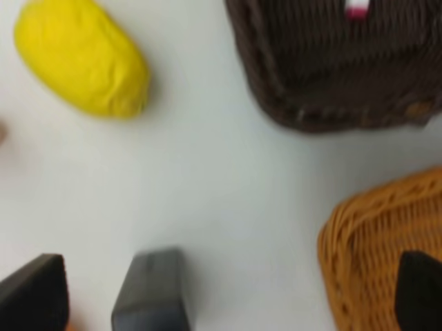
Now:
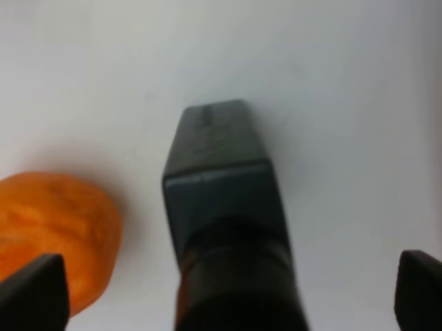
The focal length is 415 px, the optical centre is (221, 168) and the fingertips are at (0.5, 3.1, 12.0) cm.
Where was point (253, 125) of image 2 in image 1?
[180, 270]
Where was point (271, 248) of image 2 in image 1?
out of view
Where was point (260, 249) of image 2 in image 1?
out of view
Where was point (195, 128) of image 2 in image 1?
[140, 272]
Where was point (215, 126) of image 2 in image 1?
[154, 271]
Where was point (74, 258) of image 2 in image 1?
out of view
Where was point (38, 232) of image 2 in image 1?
out of view
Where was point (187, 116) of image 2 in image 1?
[136, 263]
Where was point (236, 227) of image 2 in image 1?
out of view
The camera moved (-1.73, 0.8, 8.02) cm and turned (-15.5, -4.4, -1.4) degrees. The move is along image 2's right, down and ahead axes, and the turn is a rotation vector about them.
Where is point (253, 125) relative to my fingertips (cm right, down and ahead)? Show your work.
In image 1: (180, 270)
Lens distortion: small
With the camera's turn undone = (180, 270) rotated by (15.5, 4.4, 1.4) degrees = (212, 155)
Parallax in x = 212 − 253 = -41 px
Pixels from centre = 212 − 221 = -9 px
Depth = (focal length × move right − pixels from centre × move ahead) ÷ parallax = (415 × (-1.73) − (-9) × 8.02) ÷ (-41) = (-717.95 − (-72.18)) ÷ (-41) = -645.77 ÷ (-41) = 15.8 cm
Right of the camera = (x − centre x) × depth ÷ focal length = (253 − 221) × 15.8 ÷ 415 = 1.2 cm
Down from the camera = (y − centre y) × depth ÷ focal length = (125 − 168) × 15.8 ÷ 415 = -1.6 cm
Offset = (right, down, depth) − fingertips = (1.2, -1.6, 15.8) − (0.5, 3.1, 12.0) = (0.7, -4.7, 3.8) cm
Would closing now pinch that exact spot? no
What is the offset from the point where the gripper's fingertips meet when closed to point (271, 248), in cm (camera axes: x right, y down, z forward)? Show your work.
In image 1: out of view, so can't triangulate
Estimated depth ≈ 11.0 cm
Right of the camera = (x − centre x) × depth ÷ focal length = (271 − 221) × 11.0 ÷ 415 = 1.3 cm
Down from the camera = (y − centre y) × depth ÷ focal length = (248 − 168) × 11.0 ÷ 415 = 2.1 cm
Offset = (right, down, depth) − fingertips = (1.3, 2.1, 11.0) − (0.5, 3.1, 12.0) = (0.8, -1.0, -1.0) cm
Would closing now pinch that exact spot? maybe
